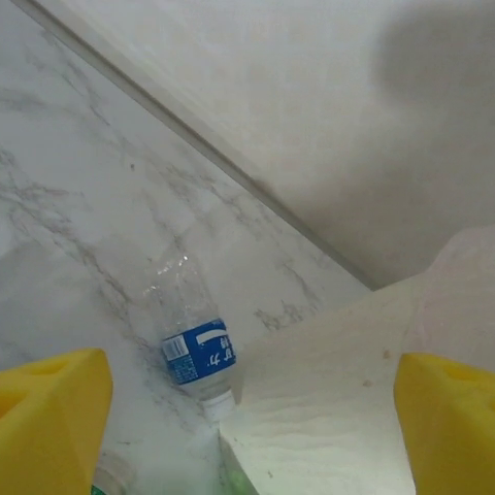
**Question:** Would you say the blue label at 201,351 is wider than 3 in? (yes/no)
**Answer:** no

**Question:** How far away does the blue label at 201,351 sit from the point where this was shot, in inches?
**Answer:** 14.5 in

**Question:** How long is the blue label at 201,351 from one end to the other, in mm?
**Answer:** 62 mm

